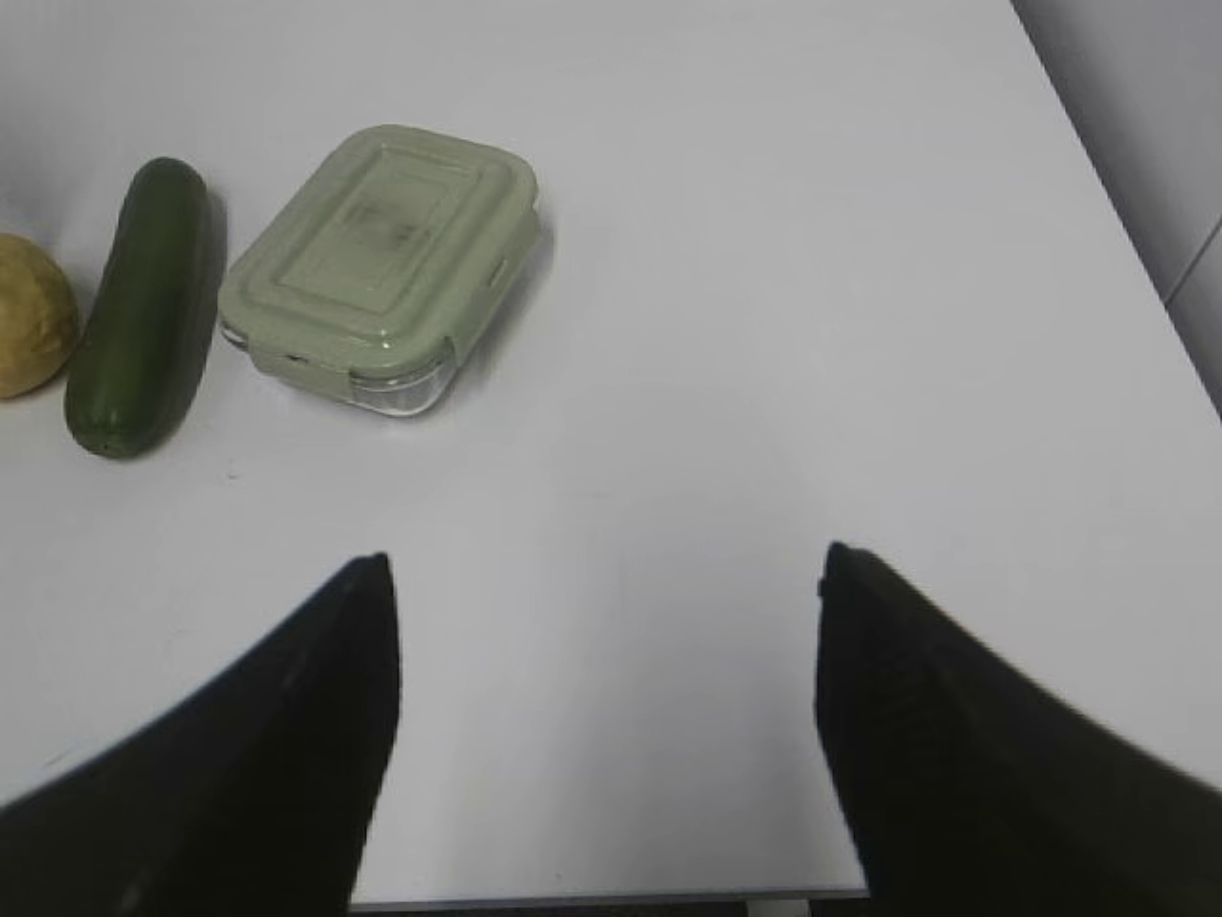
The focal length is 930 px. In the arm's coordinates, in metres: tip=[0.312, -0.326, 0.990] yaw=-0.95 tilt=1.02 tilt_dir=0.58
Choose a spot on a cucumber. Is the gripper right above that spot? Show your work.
Cucumber: pixel (138, 362)
Where the gripper would land: (542, 894)
Gap right in the picture ≈ -0.180 m
Gap up in the picture ≈ 0.206 m
Picture right, in the arm's axes = (cos(yaw), sin(yaw)) = (cos(-0.95), sin(-0.95)) = (0.582, -0.813)
Picture up, in the arm's axes = (-sin(yaw), cos(yaw)) = (0.813, 0.582)
Move = gap right · picture right + gap up · picture up = -0.180 · (0.582, -0.813) + 0.206 · (0.813, 0.582) = (0.063, 0.266) m
Goal = tip + move = (0.312, -0.326) + (0.063, 0.266) = (0.375, -0.060) m
Distance to move = √(0.063² + 0.266²) = 0.273 m
Lined up (within 0.02 m)? 0.273 ≥ 0.02, so no
